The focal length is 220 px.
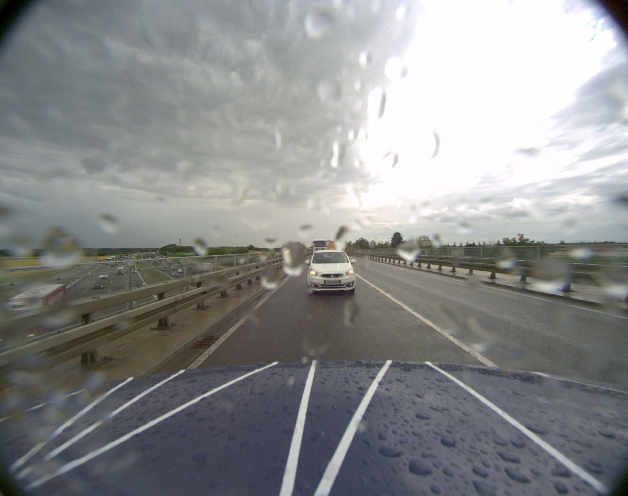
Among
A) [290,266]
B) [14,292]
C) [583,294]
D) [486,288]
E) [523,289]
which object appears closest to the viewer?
[14,292]

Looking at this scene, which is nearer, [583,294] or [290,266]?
[583,294]

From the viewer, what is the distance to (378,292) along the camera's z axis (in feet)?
25.9

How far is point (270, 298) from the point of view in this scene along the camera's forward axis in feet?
24.9

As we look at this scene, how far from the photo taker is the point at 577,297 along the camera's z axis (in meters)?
6.16

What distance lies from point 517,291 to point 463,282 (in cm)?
226

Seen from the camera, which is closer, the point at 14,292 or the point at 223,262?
the point at 14,292

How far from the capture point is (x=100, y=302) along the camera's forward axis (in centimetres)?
410

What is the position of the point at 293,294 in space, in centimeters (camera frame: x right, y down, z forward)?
(-80, 162, 807)

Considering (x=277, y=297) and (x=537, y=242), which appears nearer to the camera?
(x=277, y=297)

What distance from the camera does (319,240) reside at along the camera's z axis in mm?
40105

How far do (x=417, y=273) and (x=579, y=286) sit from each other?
732 cm

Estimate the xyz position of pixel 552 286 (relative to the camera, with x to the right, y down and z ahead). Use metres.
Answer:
(8.32, 1.25, 7.74)

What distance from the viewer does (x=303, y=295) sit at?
791cm

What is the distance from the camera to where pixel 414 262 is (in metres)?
15.9

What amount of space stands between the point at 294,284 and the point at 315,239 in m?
29.7

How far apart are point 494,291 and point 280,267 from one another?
11.4m

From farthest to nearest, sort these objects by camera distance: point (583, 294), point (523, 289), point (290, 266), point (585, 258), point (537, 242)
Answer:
point (537, 242), point (290, 266), point (585, 258), point (523, 289), point (583, 294)

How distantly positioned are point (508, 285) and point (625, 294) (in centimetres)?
315

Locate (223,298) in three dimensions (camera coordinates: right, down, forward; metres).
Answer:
(-2.82, 1.46, 6.75)

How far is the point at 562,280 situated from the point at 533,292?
835 millimetres

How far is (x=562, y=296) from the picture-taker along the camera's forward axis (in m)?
6.25

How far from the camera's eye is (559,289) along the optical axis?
704cm
